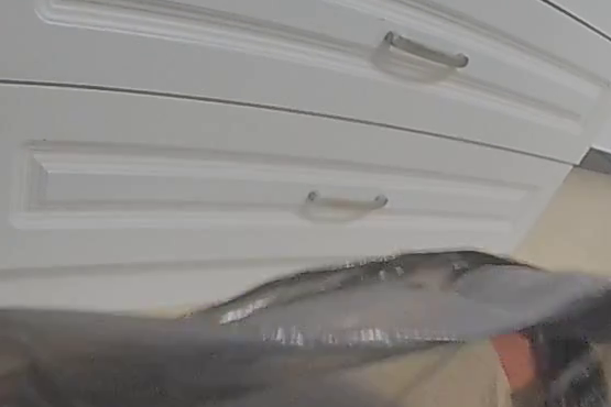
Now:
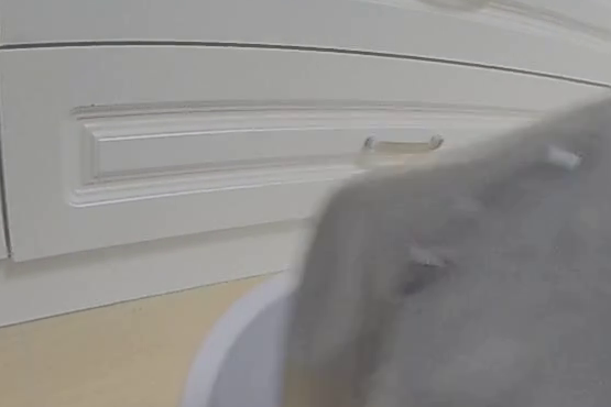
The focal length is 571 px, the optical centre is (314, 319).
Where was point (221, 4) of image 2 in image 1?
[178, 59]
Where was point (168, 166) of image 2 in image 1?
[113, 200]
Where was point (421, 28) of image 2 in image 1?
[376, 95]
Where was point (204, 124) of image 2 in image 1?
[150, 166]
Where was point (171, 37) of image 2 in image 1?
[125, 85]
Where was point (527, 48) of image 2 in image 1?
[484, 122]
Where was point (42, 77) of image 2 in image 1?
out of view
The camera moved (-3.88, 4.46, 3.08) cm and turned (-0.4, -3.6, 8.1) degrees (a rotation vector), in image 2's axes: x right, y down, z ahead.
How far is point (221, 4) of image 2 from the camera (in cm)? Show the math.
Same point in image 1: (178, 59)
Lens distortion: too large to triangulate
Estimated depth ≈ 39.5 cm
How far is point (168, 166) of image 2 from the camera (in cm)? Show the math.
Same point in image 1: (113, 200)
Lens distortion: too large to triangulate
Estimated depth ≈ 47.4 cm
